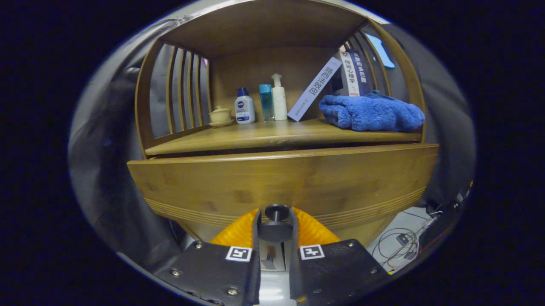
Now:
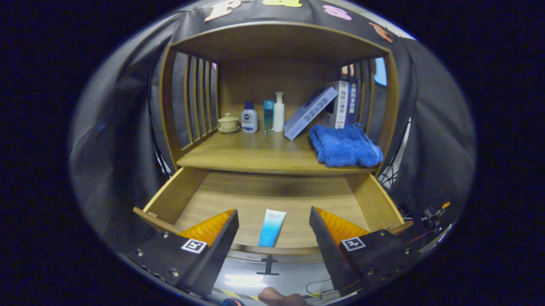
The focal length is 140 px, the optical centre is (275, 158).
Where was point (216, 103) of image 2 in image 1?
[207, 98]
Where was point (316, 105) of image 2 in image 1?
[320, 76]
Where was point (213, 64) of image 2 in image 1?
[204, 60]
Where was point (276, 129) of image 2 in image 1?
[278, 117]
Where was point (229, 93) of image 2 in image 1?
[222, 87]
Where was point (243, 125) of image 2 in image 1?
[238, 115]
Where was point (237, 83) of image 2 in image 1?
[230, 75]
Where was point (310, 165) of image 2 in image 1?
[330, 131]
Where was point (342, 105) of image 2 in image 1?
[351, 75]
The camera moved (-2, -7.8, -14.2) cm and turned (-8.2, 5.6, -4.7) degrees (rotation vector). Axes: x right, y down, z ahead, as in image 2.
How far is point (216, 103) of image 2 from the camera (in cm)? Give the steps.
Same point in image 1: (207, 98)
Lens distortion: too large to triangulate
Depth by eye ≈ 52.0 cm
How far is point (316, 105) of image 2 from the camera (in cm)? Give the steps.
Same point in image 1: (320, 76)
Lens distortion: too large to triangulate
Depth by eye ≈ 39.7 cm
